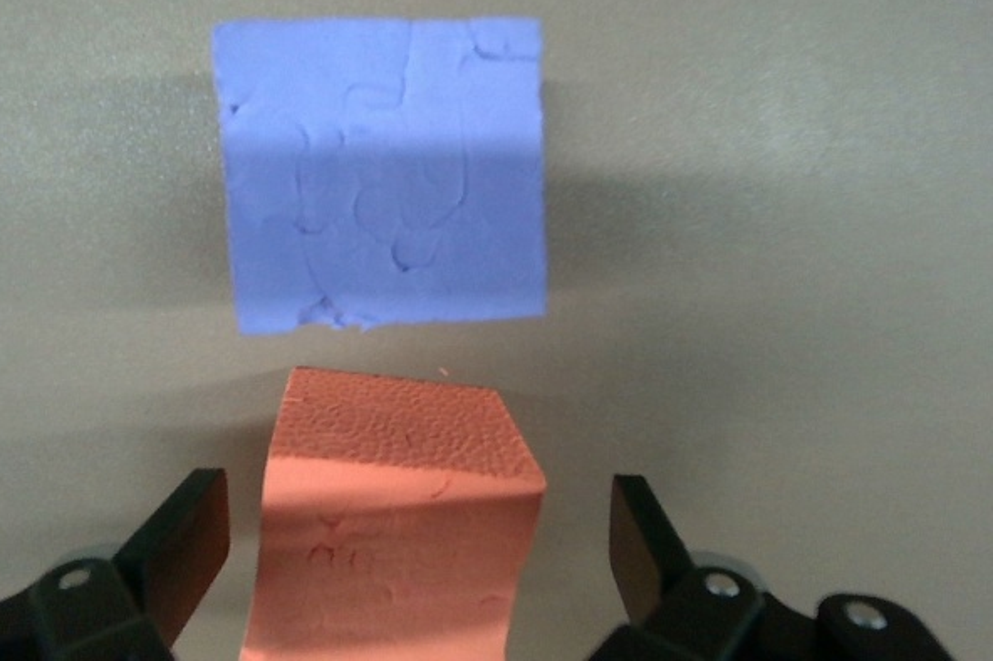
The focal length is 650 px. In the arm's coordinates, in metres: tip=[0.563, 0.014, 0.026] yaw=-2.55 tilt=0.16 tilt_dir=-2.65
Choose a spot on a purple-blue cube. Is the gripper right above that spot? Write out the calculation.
Purple-blue cube: pixel (381, 176)
Where the gripper would land: (420, 511)
Offset right in the image ≈ -0.008 m
Offset up in the image ≈ 0.083 m
Image right, in the arm's axes = (cos(yaw), sin(yaw)) = (cos(-2.55), sin(-2.55)) = (-0.830, -0.558)
Image up, in the arm's axes = (-sin(yaw), cos(yaw)) = (0.558, -0.830)
Move = offset right × image right + offset up × image up = -0.008 × (-0.830, -0.558) + 0.083 × (0.558, -0.830) = (0.053, -0.064) m
Goal = tip + move = (0.563, 0.014) + (0.053, -0.064) = (0.616, -0.050) m
Length of the move = √(0.053² + (-0.064)²) = 0.083 m
Lined up (within 0.02 m)? 0.083 ≥ 0.02, so no
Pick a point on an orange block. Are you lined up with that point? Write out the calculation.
Orange block: pixel (400, 527)
Where the gripper would land: (420, 511)
Offset right in the image ≈ -0.007 m
Offset up in the image ≈ 0.011 m, after correcting for the viewing angle (in raw pixels, the point is below the landing spot)
Image right, in the arm's axes = (cos(yaw), sin(yaw)) = (cos(-2.55), sin(-2.55)) = (-0.830, -0.558)
Image up, in the arm's axes = (-sin(yaw), cos(yaw)) = (0.558, -0.830)
Move = offset right × image right + offset up × image up = -0.007 × (-0.830, -0.558) + 0.011 × (0.558, -0.830) = (0.012, -0.005) m
Goal = tip + move = (0.563, 0.014) + (0.012, -0.005) = (0.575, 0.009) m
Length of the move = √(0.012² + (-0.005)²) = 0.013 m
Lined up (within 0.02 m)? 0.013 < 0.02, so yes
